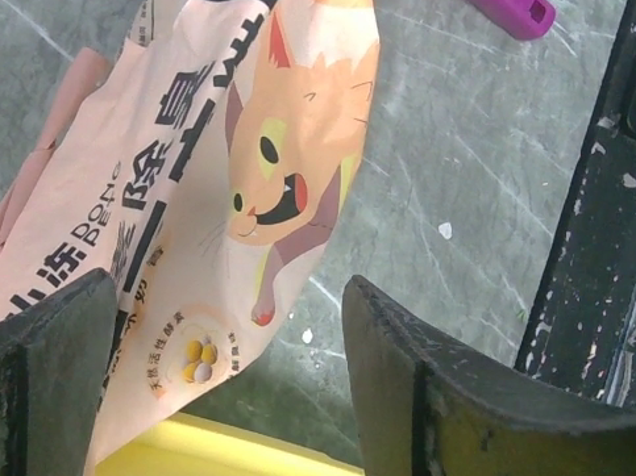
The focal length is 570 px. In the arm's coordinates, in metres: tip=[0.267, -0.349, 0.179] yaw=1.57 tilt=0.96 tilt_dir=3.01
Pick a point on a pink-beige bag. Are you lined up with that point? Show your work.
Pink-beige bag: at (188, 197)
Going straight down, the gripper lands at: (213, 275)
Gap right in the picture ≈ -0.010 m
Gap up in the picture ≈ 0.023 m
Picture right, in the arm's axes = (cos(yaw), sin(yaw)) = (cos(1.57), sin(1.57)) = (0.001, 1.000)
Picture up, in the arm's axes = (-sin(yaw), cos(yaw)) = (-1.000, 0.001)
Move = gap right * picture right + gap up * picture up = -0.010 * (0.001, 1.000) + 0.023 * (-1.000, 0.001) = (-0.023, -0.010) m
Goal = tip + move = (0.267, -0.349) + (-0.023, -0.010) = (0.244, -0.359) m
Distance to move = sqrt((-0.023)^2 + (-0.010)^2) = 0.025 m
Lined up (within 0.02 m)? 0.025 >= 0.02, so no
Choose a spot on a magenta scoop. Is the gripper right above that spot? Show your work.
Magenta scoop: at (514, 4)
Going straight down, the gripper lands at: (213, 275)
Gap right in the picture ≈ 0.186 m
Gap up in the picture ≈ 0.151 m
Picture right, in the arm's axes = (cos(yaw), sin(yaw)) = (cos(1.57), sin(1.57)) = (0.001, 1.000)
Picture up, in the arm's axes = (-sin(yaw), cos(yaw)) = (-1.000, 0.001)
Move = gap right * picture right + gap up * picture up = 0.186 * (0.001, 1.000) + 0.151 * (-1.000, 0.001) = (-0.151, 0.186) m
Goal = tip + move = (0.267, -0.349) + (-0.151, 0.186) = (0.116, -0.163) m
Distance to move = sqrt((-0.151)^2 + 0.186^2) = 0.240 m
Lined up (within 0.02 m)? 0.240 >= 0.02, so no
